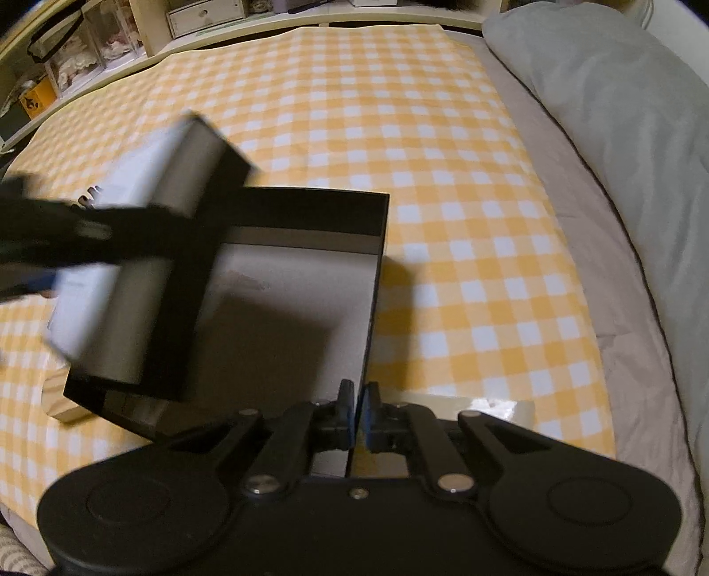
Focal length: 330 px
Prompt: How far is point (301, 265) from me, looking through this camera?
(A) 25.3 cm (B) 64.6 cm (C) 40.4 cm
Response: (A)

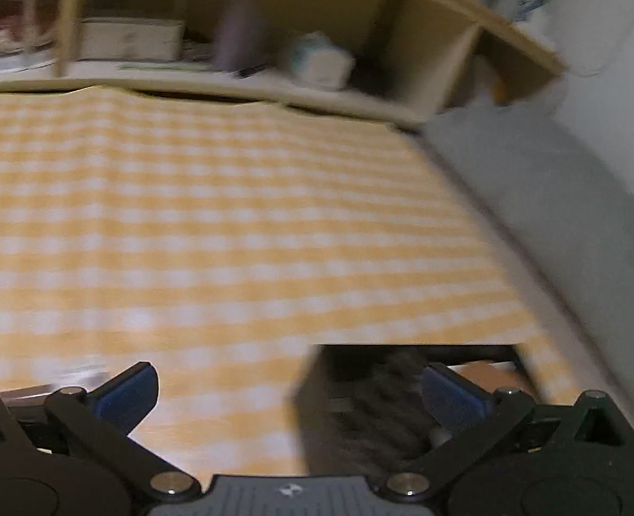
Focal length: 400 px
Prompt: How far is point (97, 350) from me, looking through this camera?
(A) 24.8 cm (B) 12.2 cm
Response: (A)

